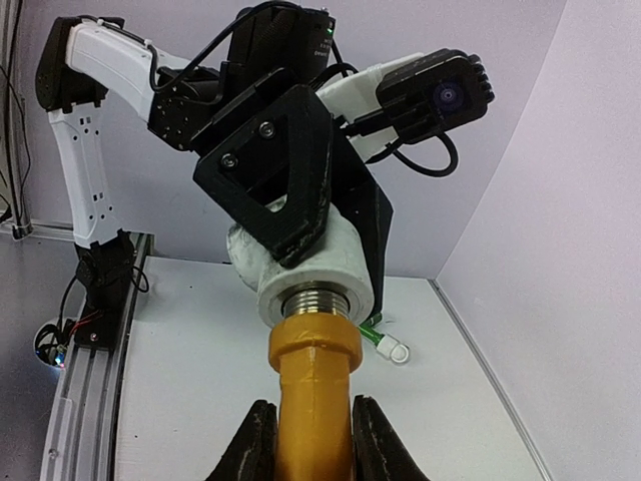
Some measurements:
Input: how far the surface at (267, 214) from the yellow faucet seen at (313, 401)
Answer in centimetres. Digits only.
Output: 5.8
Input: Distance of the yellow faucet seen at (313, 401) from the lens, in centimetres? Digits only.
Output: 7.7
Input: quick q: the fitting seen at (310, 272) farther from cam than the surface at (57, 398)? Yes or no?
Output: no
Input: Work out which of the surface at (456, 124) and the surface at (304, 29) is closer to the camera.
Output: surface at (456, 124)
